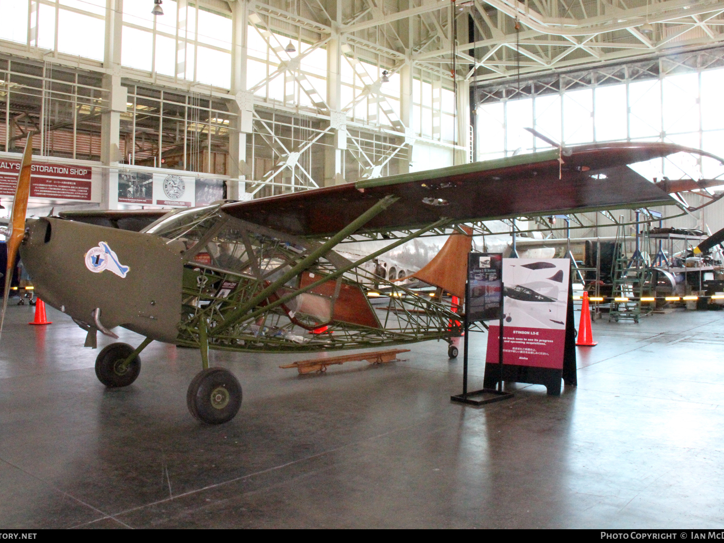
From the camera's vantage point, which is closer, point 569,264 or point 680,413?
point 680,413

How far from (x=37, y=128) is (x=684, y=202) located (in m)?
32.8

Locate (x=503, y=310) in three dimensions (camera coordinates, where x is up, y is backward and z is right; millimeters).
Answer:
(-512, -7601, 1854)

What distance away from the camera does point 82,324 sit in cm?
611

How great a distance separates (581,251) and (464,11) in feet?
46.6

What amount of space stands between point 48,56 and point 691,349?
21.7 m

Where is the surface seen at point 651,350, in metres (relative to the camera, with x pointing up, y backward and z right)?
(-1.51, -11.02, 5.52)

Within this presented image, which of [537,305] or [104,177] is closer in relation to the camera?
[537,305]

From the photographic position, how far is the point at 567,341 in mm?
7712

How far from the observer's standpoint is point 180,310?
6266mm

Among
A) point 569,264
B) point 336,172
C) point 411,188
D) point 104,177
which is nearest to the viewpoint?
point 411,188

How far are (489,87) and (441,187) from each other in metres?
34.5

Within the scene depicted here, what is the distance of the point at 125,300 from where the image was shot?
5.88m

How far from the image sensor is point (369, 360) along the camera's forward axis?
961 cm

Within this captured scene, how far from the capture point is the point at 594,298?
16653mm

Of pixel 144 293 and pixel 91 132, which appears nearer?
pixel 144 293

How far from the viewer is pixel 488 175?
18.3 feet

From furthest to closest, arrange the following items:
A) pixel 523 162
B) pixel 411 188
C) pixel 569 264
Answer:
pixel 569 264 → pixel 411 188 → pixel 523 162

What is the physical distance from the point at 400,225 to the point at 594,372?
12.8ft

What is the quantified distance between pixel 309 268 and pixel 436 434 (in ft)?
9.25

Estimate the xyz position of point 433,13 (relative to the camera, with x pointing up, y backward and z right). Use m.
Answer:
(13.98, -31.32, 3.86)

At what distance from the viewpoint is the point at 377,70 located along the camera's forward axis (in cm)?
3189

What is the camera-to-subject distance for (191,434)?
18.6 feet
